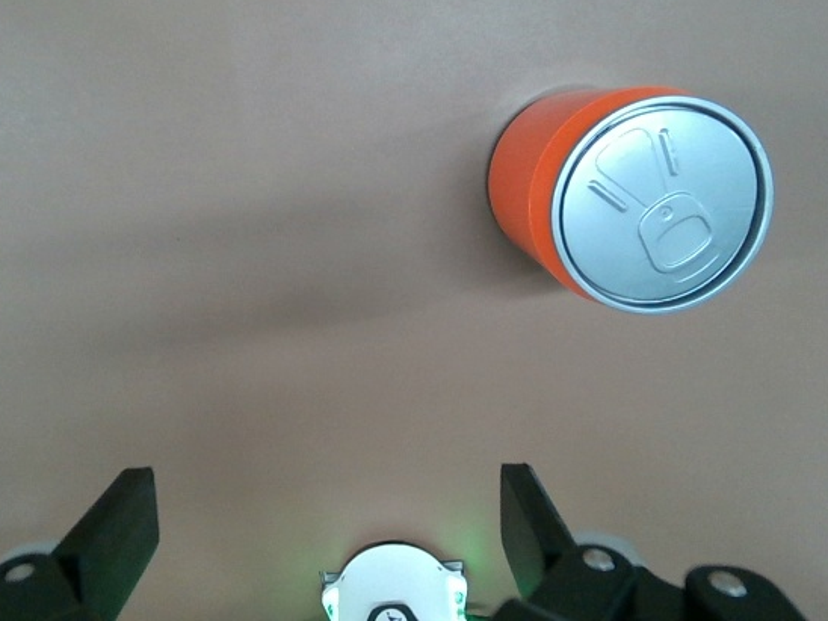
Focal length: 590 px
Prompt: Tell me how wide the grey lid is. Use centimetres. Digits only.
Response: 16.1

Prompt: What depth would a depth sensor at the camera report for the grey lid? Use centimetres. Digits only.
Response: 42.7

